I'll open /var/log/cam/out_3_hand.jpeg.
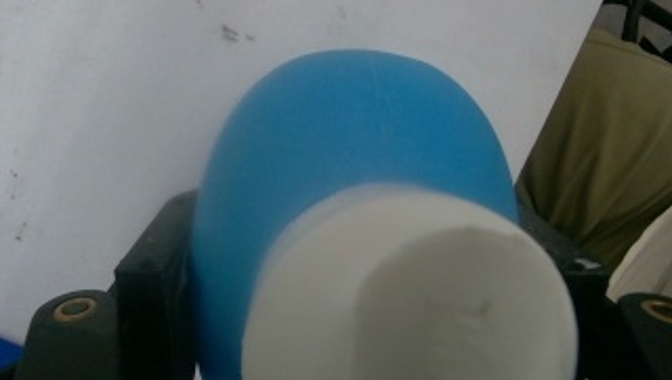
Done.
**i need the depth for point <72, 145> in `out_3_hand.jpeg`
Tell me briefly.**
Roughly 20.9 centimeters.

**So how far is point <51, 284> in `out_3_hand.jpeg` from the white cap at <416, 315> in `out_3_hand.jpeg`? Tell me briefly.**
Roughly 22.4 centimeters in a straight line.

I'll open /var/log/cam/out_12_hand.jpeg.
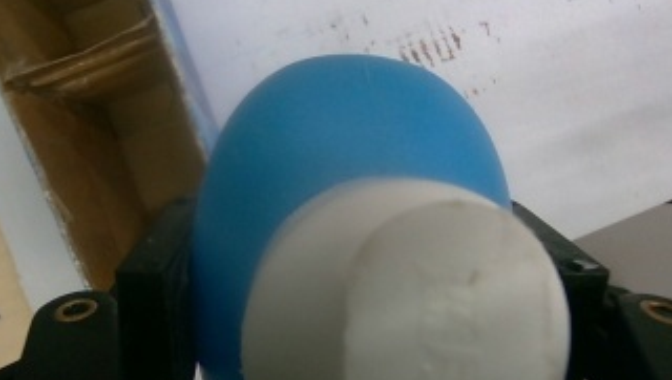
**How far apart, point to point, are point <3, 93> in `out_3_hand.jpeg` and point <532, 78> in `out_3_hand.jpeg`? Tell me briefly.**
approx 25.9 centimeters

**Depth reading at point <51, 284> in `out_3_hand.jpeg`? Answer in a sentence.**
I'd estimate 21.6 centimeters.

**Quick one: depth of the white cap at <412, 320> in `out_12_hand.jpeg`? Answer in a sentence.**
That's 5.5 centimeters.

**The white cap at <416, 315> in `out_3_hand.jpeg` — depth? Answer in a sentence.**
That's 5.5 centimeters.

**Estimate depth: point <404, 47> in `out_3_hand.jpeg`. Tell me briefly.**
Maybe 22.7 centimeters.

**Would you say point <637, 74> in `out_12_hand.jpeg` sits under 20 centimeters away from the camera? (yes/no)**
no

